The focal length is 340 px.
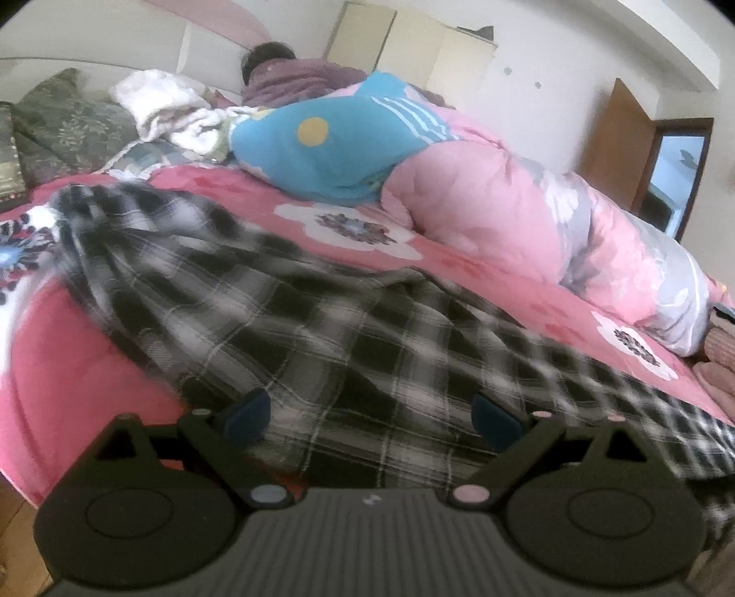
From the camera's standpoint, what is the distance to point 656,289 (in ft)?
1.909

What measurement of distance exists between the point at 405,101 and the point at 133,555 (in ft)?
2.343

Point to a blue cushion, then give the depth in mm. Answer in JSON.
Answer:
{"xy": [331, 152], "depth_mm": 545}

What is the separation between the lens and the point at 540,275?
639 millimetres

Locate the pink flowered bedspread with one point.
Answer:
(515, 285)

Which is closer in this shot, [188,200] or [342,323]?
[342,323]

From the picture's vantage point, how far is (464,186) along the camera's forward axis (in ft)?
1.825

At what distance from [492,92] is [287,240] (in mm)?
2664

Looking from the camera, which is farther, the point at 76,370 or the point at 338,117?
the point at 338,117

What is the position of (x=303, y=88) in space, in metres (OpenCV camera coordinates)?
(-0.223, -0.759, 0.956)

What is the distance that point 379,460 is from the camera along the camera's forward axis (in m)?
0.143

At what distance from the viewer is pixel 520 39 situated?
1878mm

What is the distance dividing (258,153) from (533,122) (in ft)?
8.292

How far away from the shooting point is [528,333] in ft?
1.076

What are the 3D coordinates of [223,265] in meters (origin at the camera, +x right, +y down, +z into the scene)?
(-0.104, -0.035, 0.227)

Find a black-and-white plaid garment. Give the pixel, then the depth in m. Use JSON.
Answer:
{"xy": [349, 331], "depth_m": 0.224}

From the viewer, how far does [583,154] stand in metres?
2.179

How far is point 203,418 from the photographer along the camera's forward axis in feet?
0.288

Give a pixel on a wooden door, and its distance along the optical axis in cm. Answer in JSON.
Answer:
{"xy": [620, 138], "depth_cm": 186.9}

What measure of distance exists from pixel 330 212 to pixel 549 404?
46.9 cm

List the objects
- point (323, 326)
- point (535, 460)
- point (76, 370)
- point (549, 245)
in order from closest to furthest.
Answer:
point (535, 460) → point (76, 370) → point (323, 326) → point (549, 245)

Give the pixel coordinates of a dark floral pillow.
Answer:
[69,124]
